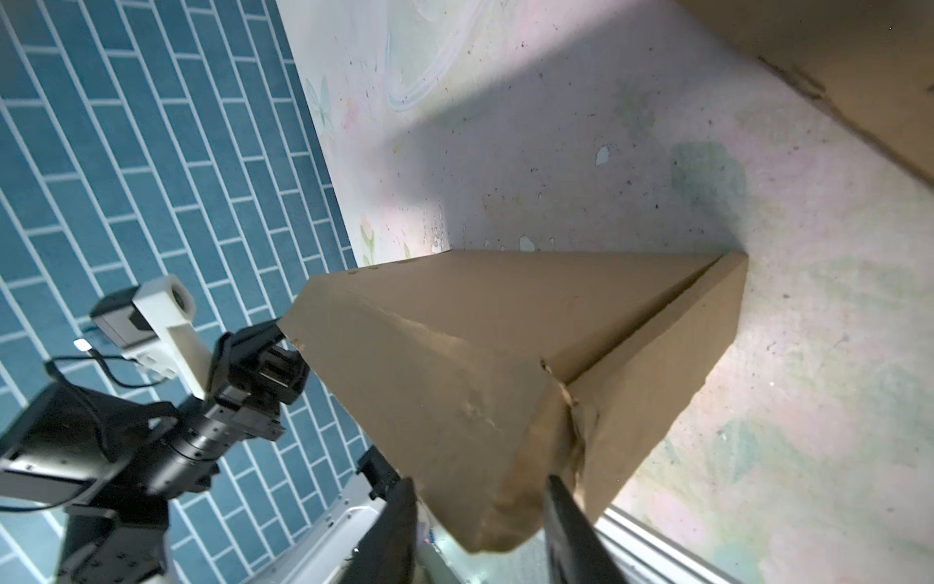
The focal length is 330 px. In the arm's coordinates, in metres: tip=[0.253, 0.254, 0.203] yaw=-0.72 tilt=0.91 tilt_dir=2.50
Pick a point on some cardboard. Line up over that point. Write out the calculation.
Cardboard: pixel (511, 368)
Where the gripper would land: (471, 494)
Offset right in the image ≈ -0.009 m, ignoring height (the point only appears right of the landing spot because of the viewpoint)
Offset up in the image ≈ 0.025 m
Image right, in the arm's axes = (cos(yaw), sin(yaw)) = (cos(-0.72), sin(-0.72)) = (0.752, -0.659)
Image up, in the arm's axes = (-sin(yaw), cos(yaw)) = (0.659, 0.752)
Move = offset right × image right + offset up × image up = -0.009 × (0.752, -0.659) + 0.025 × (0.659, 0.752) = (0.010, 0.025) m
Goal = tip + move = (0.253, 0.254) + (0.010, 0.025) = (0.263, 0.279) m
Length of the move = √(0.010² + 0.025²) = 0.027 m
Already lined up (within 0.02 m)? 0.027 ≥ 0.02, so no
